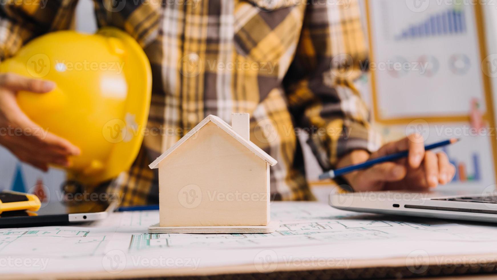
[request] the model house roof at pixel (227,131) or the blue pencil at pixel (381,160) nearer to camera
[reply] The model house roof
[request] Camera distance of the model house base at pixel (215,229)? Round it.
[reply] 41cm
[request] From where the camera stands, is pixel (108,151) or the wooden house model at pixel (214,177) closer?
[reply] The wooden house model at pixel (214,177)
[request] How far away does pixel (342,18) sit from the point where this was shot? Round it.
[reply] 90cm
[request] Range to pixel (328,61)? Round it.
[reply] 88cm
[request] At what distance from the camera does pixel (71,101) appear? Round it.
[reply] 61cm
